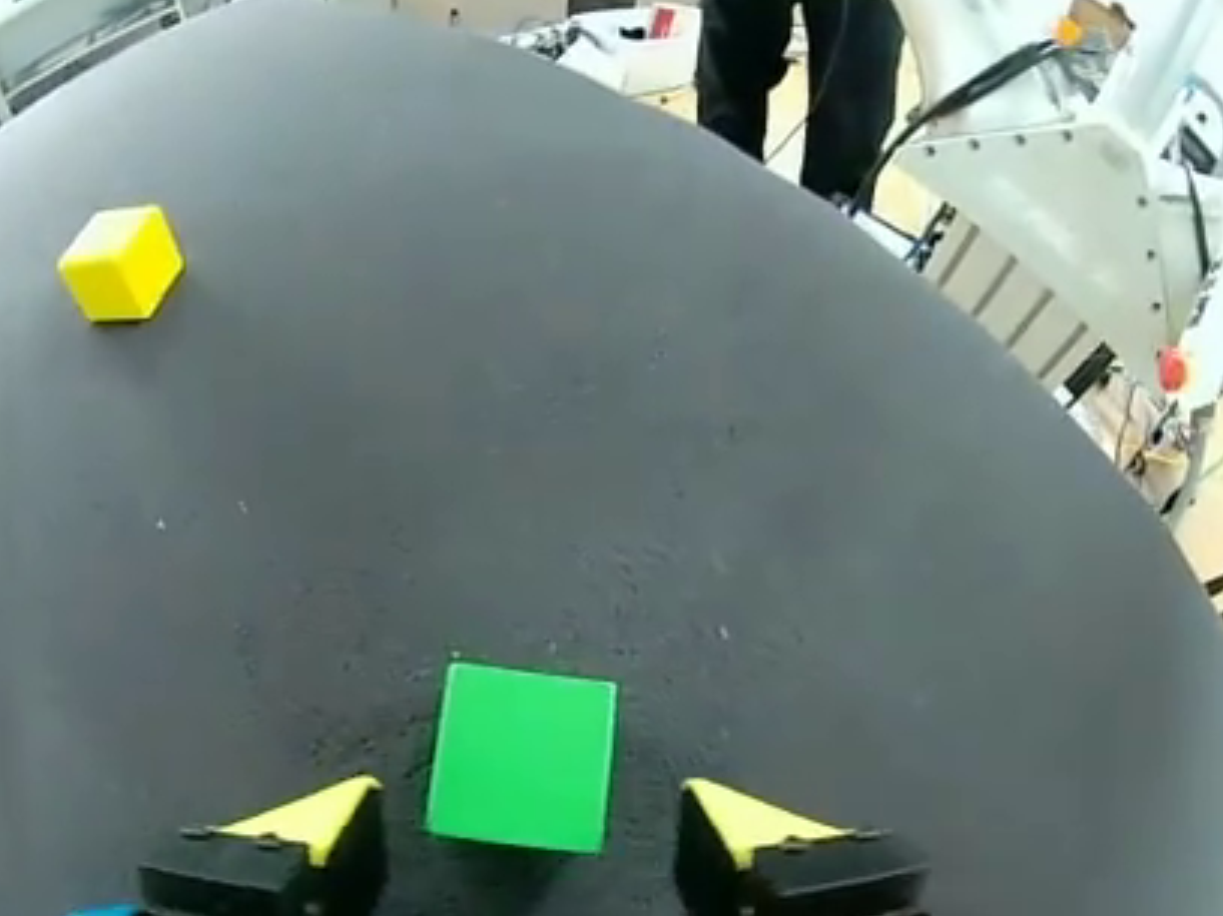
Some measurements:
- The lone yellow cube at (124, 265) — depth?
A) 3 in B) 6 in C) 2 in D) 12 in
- B
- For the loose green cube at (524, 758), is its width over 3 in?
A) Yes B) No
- B
